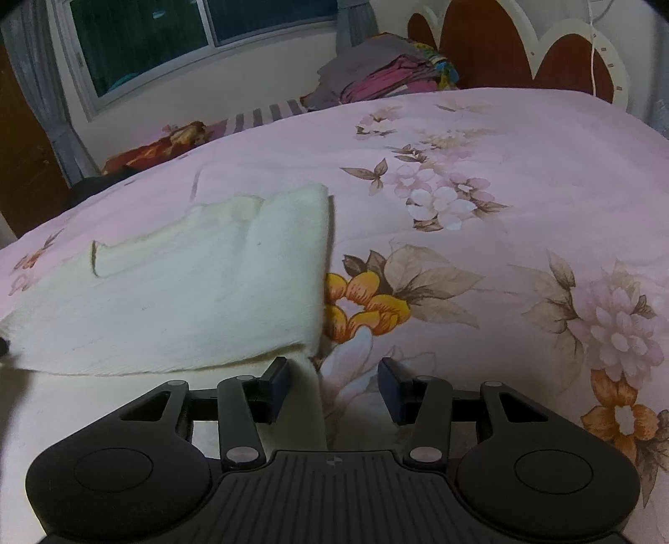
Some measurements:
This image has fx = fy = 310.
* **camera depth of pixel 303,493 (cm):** 4.6
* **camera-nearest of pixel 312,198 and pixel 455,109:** pixel 312,198
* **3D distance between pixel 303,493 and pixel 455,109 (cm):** 50.5
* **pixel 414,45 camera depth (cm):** 101.6
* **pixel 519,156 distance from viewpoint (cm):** 28.2
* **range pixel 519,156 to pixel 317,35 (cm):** 167.5
